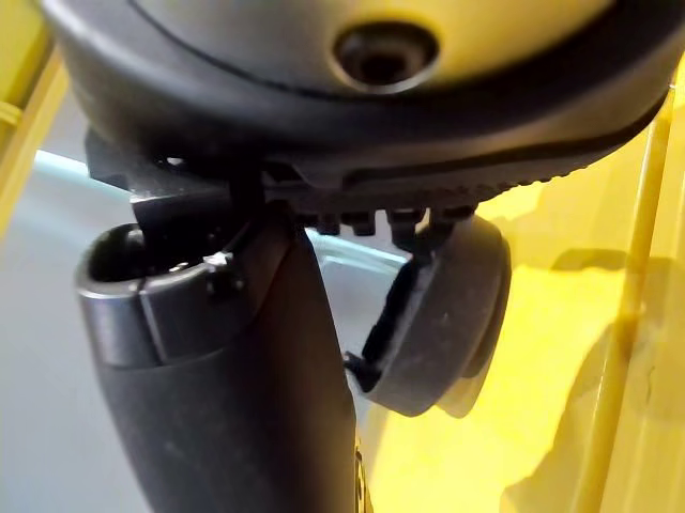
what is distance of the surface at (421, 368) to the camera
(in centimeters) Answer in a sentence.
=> The surface at (421, 368) has a depth from the camera of 16.9 centimeters.
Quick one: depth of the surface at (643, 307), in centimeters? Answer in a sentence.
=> The surface at (643, 307) is at a depth of 12.2 centimeters.
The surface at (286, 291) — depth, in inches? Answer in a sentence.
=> From the lens, the surface at (286, 291) is about 2.5 inches away.
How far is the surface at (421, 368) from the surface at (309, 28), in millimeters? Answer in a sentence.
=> Measured in 3D, the distance from the surface at (421, 368) to the surface at (309, 28) is 159 millimeters.
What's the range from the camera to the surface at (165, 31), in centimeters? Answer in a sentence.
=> The surface at (165, 31) lies at roughly 4.4 centimeters from the camera.
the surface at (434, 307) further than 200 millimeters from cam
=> Nope.
